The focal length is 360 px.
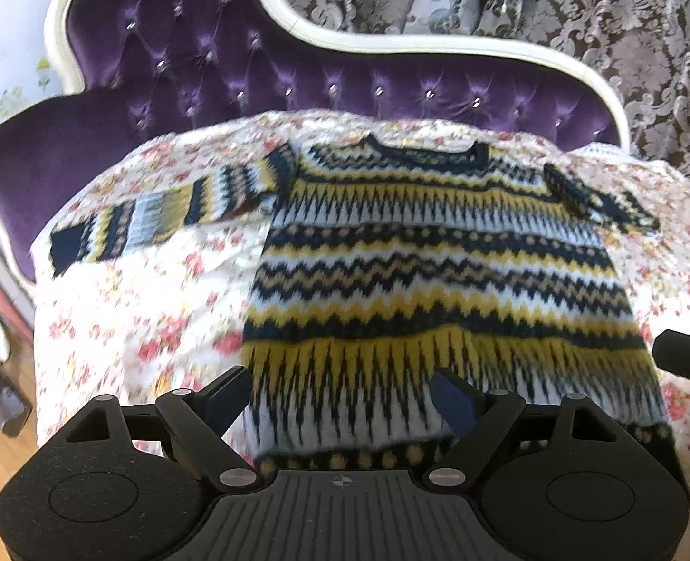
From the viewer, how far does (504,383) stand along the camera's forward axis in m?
0.22

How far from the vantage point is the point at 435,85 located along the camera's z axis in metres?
0.60

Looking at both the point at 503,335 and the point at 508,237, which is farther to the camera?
the point at 508,237

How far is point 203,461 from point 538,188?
50.1cm

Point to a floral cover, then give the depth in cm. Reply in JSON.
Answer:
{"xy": [146, 308], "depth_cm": 30.8}

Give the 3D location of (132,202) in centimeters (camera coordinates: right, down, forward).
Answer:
(-27.9, -10.5, 39.9)

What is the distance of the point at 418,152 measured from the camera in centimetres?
49.0

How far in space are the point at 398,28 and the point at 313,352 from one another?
2.181ft

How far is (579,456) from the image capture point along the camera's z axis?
0.185ft

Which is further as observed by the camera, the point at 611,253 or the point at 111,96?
the point at 111,96

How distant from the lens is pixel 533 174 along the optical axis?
1.511 feet

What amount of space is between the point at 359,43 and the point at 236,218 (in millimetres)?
487

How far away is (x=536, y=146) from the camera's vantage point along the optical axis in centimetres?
56.5

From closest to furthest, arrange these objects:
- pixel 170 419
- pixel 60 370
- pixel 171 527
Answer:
pixel 171 527 < pixel 170 419 < pixel 60 370

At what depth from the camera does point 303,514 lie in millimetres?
50

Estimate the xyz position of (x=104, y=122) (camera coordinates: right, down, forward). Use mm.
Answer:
(-445, -298, 499)

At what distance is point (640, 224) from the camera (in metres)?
0.37

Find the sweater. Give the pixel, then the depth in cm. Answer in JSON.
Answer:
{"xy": [431, 270], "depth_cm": 29.5}

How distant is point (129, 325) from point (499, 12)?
2.455 feet
